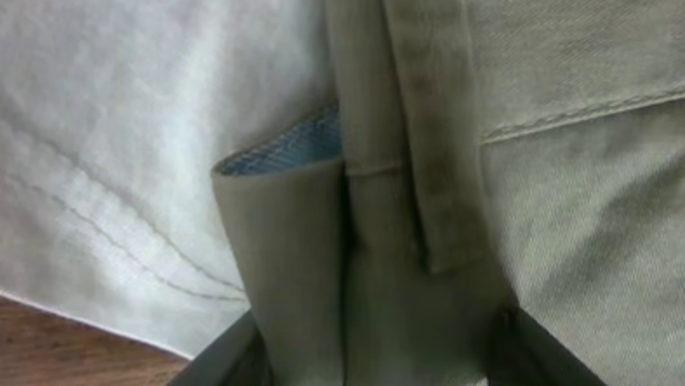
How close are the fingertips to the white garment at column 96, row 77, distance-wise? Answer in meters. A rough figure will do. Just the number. 0.06
